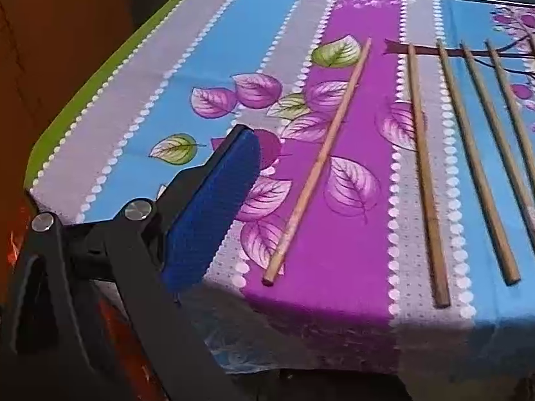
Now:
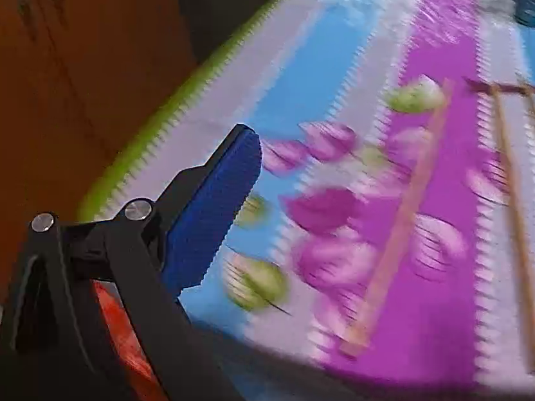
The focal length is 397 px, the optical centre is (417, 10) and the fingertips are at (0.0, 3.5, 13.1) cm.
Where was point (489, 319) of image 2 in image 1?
[399, 254]
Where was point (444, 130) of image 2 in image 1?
[362, 84]
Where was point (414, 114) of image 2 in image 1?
[336, 69]
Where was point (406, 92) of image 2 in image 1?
[330, 49]
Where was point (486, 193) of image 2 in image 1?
[400, 141]
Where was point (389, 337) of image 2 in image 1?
[303, 266]
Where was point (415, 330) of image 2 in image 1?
[330, 261]
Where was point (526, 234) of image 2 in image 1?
[435, 179]
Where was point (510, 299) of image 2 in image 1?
[419, 237]
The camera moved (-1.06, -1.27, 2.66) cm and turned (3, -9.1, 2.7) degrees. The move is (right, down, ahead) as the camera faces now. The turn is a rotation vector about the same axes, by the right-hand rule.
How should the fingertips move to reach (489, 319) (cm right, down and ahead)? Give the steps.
Same point in image 1: (399, 254)
Lens distortion: too large to triangulate
Depth by eye ~ 15.0 cm
Right of the camera ~ 3.5 cm
Down from the camera ~ 15.3 cm
From the fingertips = (right, down, depth) - fingertips = (3.5, 15.3, 15.0) - (0.0, 3.5, 13.1) = (3.5, 11.8, 1.9) cm
Would closing now pinch that exact spot? no
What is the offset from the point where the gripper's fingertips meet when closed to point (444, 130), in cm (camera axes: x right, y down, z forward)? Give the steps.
Same point in image 1: (362, 84)
Lens distortion: too large to triangulate
Depth by eye ~ 28.5 cm
Right of the camera ~ 2.0 cm
Down from the camera ~ 8.9 cm
From the fingertips = (right, down, depth) - fingertips = (2.0, 8.9, 28.5) - (0.0, 3.5, 13.1) = (2.0, 5.4, 15.4) cm
Would closing now pinch that exact spot? no
